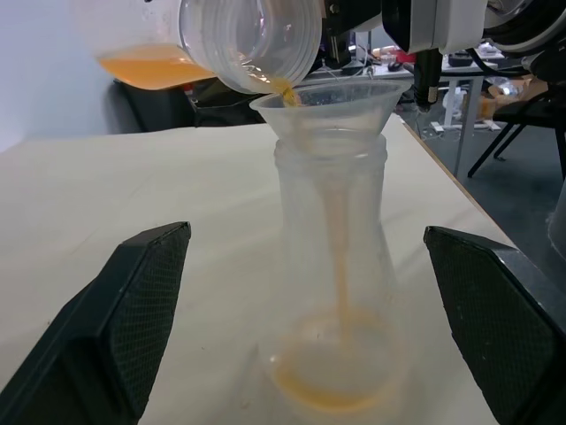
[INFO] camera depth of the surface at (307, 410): 17.5cm.
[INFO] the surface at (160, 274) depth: 7.7cm.
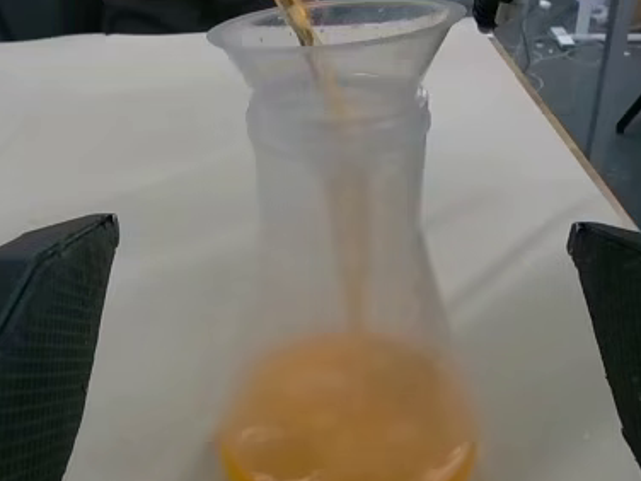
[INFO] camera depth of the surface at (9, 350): 6.4cm.
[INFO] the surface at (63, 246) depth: 8.0cm.
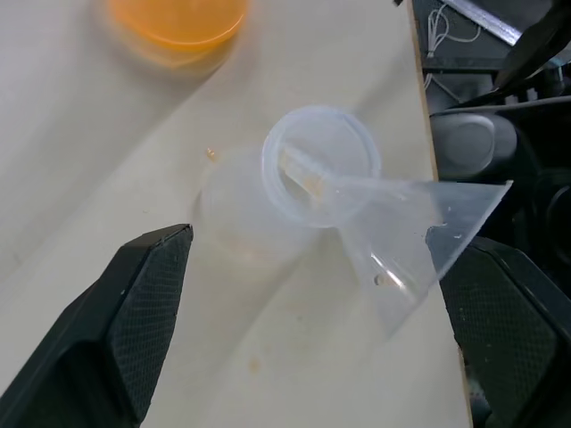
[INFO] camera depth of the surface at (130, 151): 22.9cm.
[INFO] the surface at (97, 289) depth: 6.5cm.
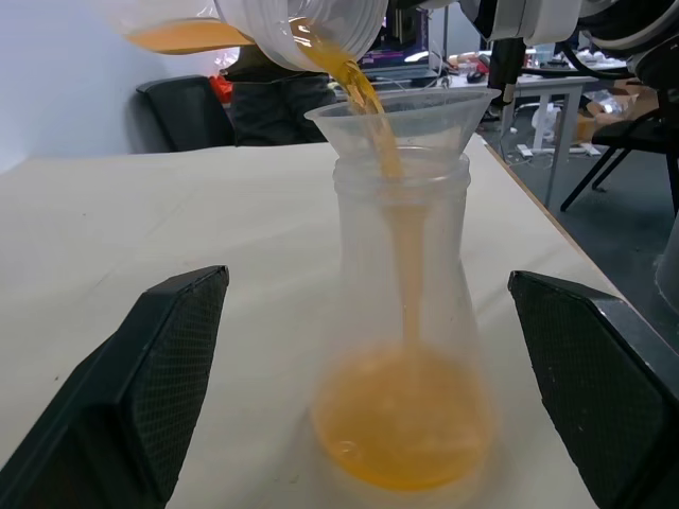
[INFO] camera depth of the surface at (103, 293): 33.4cm.
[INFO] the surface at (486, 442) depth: 18.5cm.
